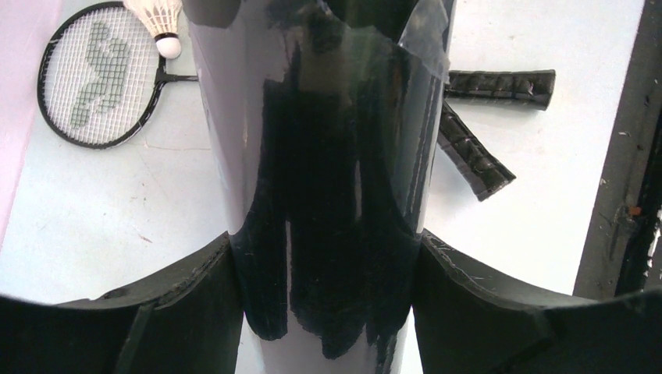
Prompt: Turn the image a quarter turn counterclockwise. Which of the racket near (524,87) or the shuttlecock would then be further right?
Response: The racket

Prompt: To shrink the gap between the shuttlecock and the glossy black tube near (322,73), which way in the picture should the shuttlecock be slid, left or right?
Response: Right

Prompt: If a push sent the shuttlecock sliding away from the glossy black tube, which direction would it head from the camera's viewpoint, left or right?
Response: Left

Prompt: After turning the picture upside down, would the shuttlecock end up nearer the top edge than the racket?
Response: No

Prompt: A list sorted from nearest to farthest from the camera puts the racket before the shuttlecock. Is that order correct or wrong?
Response: Correct

